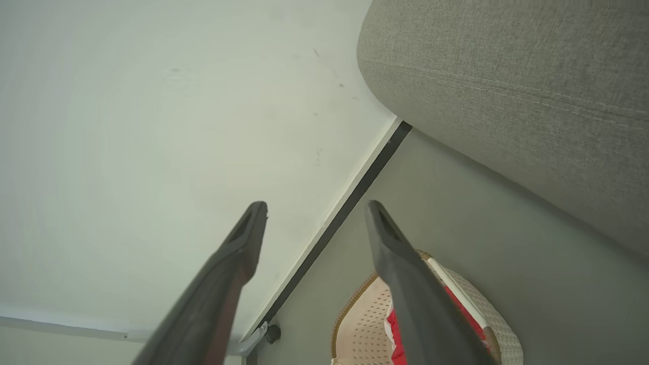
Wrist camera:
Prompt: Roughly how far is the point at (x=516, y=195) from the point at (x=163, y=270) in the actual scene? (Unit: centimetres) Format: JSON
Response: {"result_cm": 95.9}

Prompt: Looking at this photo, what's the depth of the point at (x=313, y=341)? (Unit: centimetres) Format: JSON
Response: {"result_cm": 77.1}

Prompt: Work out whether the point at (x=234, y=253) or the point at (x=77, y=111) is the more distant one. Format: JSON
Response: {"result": "point at (x=77, y=111)"}

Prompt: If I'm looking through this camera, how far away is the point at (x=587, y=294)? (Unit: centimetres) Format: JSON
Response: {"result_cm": 31.1}

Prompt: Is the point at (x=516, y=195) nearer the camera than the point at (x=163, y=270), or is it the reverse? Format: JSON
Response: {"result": "point at (x=516, y=195)"}

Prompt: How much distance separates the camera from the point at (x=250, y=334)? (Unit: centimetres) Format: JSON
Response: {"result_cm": 102.1}

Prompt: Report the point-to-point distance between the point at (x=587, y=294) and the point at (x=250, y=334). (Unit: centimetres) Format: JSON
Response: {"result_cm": 107.6}

